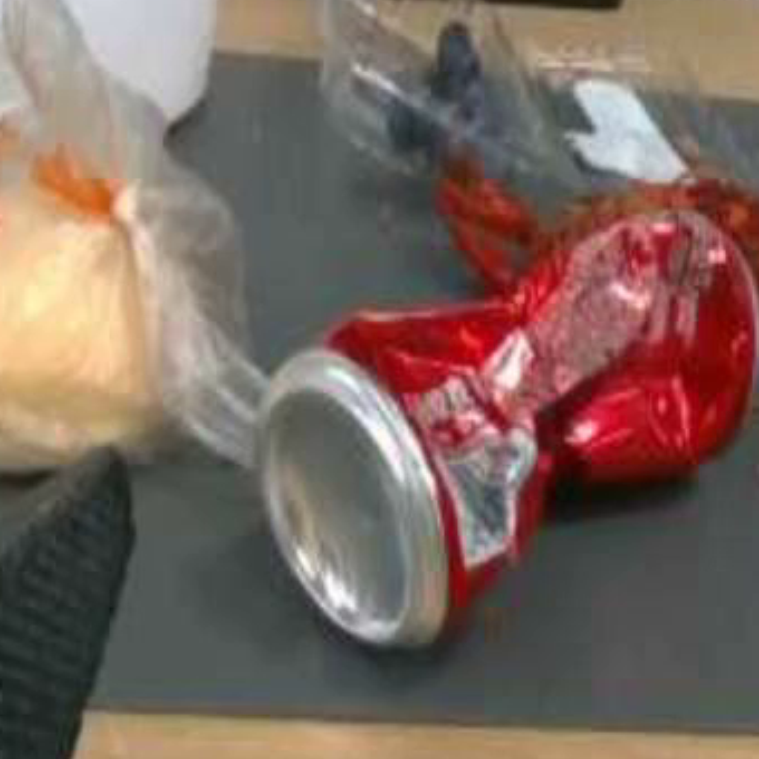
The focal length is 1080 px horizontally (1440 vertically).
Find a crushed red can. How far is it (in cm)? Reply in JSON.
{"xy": [420, 436], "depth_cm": 22.4}
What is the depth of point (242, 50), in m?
0.580
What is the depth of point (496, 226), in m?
0.395
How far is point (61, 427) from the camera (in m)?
0.270
